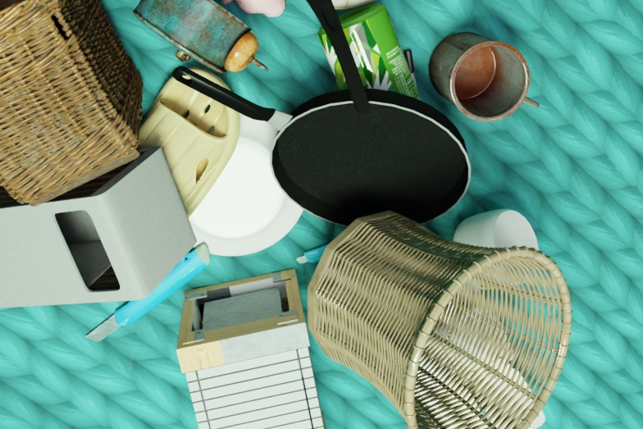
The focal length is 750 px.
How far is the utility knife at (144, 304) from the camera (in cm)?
93.8
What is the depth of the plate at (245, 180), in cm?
91.3
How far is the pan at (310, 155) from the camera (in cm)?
83.3
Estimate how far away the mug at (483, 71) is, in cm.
87.0
